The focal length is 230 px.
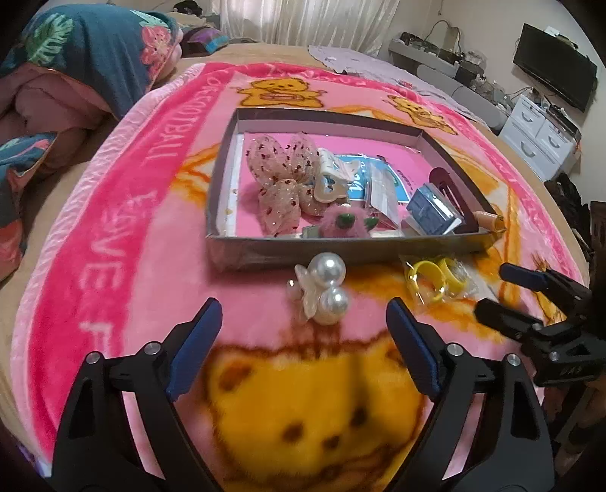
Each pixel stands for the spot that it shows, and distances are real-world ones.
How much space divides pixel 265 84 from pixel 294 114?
25.4cm

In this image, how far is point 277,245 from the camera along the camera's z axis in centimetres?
14.6

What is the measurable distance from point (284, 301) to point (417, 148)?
0.344 m

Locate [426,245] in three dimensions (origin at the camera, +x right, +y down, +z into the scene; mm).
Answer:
(100, 3, 170)

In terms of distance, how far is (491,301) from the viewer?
10.9 cm

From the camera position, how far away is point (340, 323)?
15.1 centimetres

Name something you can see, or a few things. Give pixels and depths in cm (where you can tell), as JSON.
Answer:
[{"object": "TV", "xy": [553, 64]}, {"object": "folded floral quilt", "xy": [57, 75]}, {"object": "shallow grey box", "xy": [341, 253], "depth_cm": 16.0}, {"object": "white dresser", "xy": [538, 140]}, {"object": "pink bear blanket", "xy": [125, 265], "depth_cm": 15.2}, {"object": "pearl hair clip", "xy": [326, 287], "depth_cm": 13.9}]

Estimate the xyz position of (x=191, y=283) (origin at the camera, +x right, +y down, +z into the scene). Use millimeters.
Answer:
(-80, 31, 154)

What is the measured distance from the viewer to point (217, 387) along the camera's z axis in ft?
0.368

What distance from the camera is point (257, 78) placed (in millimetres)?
477

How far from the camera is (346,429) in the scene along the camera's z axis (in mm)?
104

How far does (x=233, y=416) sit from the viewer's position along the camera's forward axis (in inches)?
4.01

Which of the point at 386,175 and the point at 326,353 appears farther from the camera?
the point at 386,175

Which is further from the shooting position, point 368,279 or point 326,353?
point 368,279

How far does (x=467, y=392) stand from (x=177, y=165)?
0.307 metres

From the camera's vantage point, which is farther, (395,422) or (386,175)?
(386,175)

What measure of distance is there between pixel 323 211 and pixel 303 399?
0.148 meters

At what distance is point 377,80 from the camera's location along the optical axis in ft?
2.088
